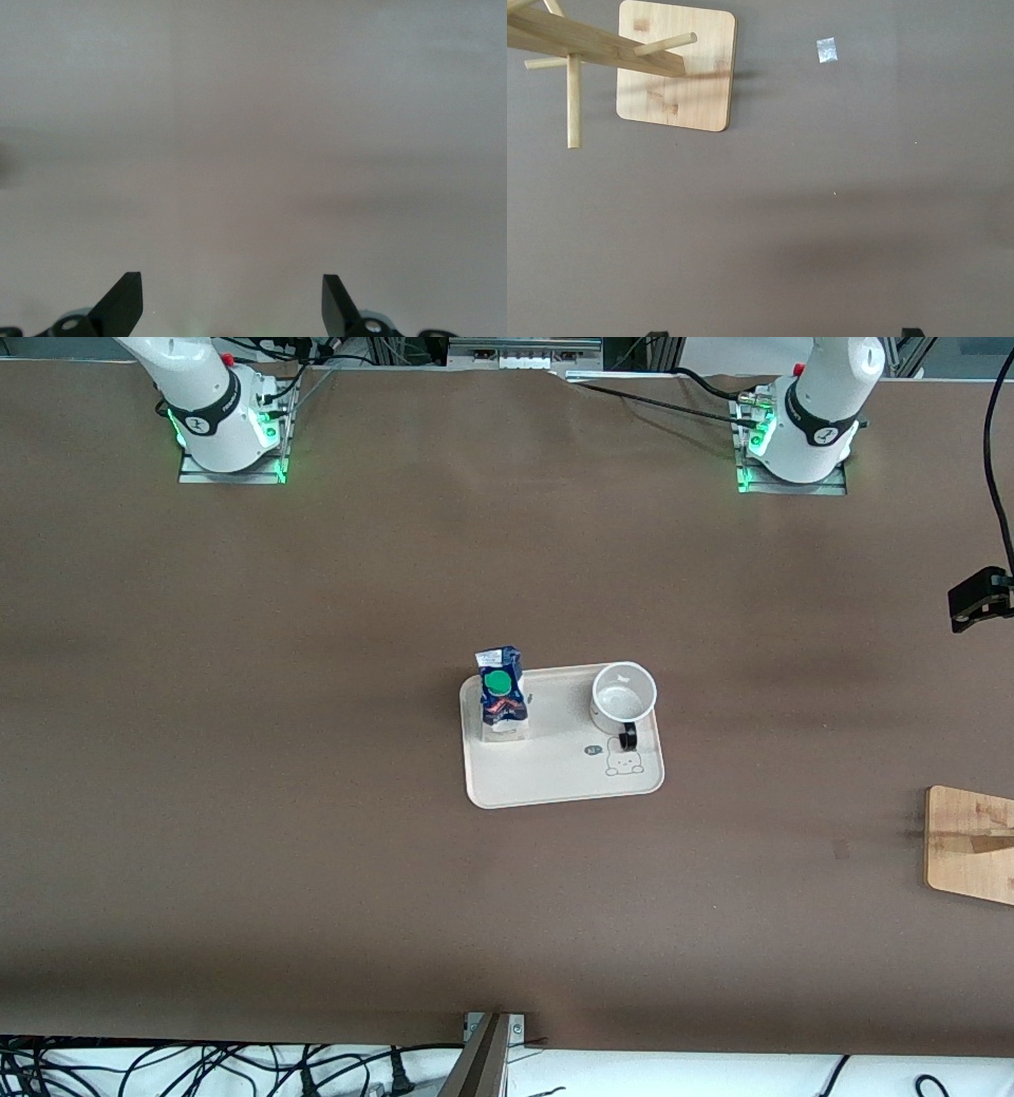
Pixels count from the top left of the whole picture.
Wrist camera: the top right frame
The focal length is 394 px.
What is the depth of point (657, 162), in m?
0.571
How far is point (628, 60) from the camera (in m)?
0.398
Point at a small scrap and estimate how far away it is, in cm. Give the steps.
Position in the image: (827, 48)
Edge pixels: (824, 38), (828, 62)
Size in the image = √((828 - 824)² + (62 - 38)²) = 24 px
Physical size ≈ 3.2 cm
Depth = focal length · physical size / size in the image = 394 · 3.2 / 24 = 52.5 cm
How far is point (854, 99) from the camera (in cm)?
52.9
